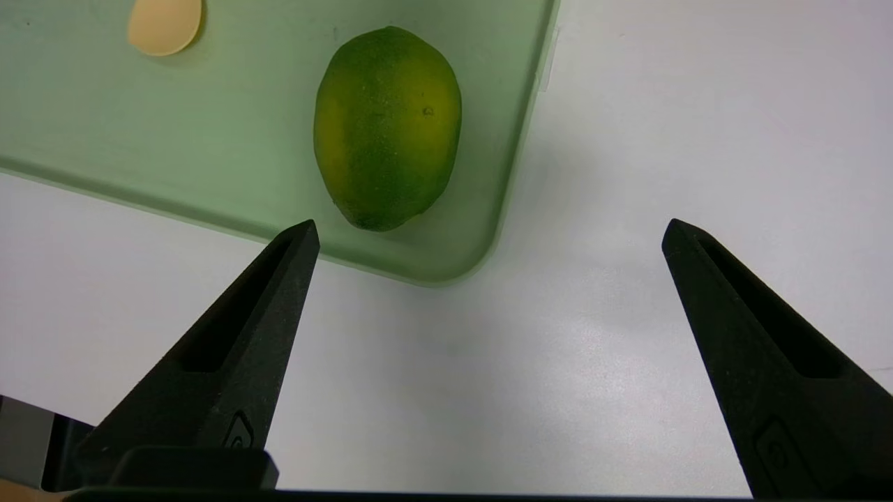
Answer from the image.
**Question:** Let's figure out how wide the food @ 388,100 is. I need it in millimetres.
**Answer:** Approximately 58 millimetres

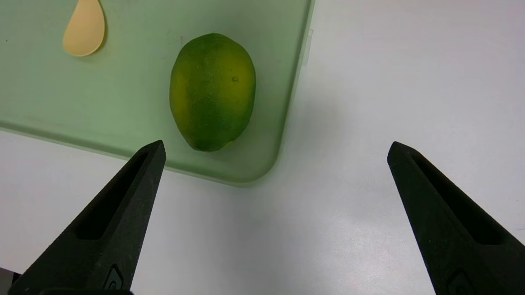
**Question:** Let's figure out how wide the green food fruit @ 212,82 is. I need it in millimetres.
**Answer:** Approximately 58 millimetres

